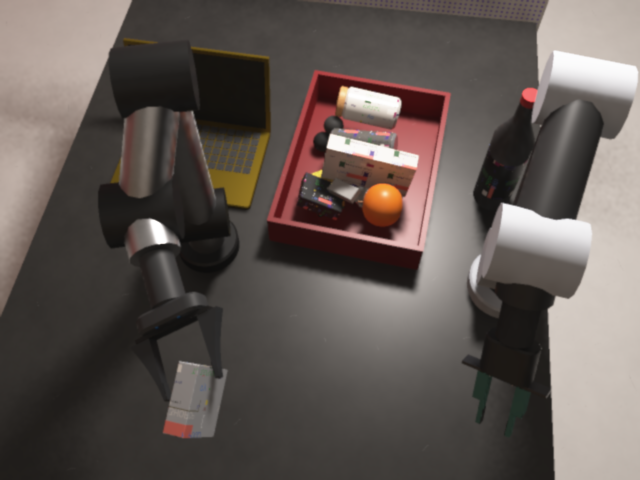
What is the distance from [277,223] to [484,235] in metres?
0.418

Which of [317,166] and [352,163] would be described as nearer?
[352,163]

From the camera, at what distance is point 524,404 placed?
94.2cm

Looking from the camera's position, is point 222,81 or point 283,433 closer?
point 283,433

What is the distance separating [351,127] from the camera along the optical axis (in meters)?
1.448

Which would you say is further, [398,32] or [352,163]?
[398,32]

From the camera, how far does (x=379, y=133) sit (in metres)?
1.310

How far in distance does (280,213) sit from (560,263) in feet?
2.058

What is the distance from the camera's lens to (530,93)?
1.102 m

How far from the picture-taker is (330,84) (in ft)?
4.758

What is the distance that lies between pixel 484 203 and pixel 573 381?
2.715 ft

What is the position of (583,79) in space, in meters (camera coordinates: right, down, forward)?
(0.362, -0.220, 0.896)

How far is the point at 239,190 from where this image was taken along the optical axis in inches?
53.24

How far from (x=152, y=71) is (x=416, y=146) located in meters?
0.736

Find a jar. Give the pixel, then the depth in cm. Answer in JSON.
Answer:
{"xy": [368, 107], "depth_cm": 133.3}

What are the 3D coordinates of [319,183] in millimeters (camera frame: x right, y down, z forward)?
(-1, -113, 1306)

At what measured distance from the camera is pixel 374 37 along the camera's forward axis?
1.594 metres

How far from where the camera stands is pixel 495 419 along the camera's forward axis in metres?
1.126
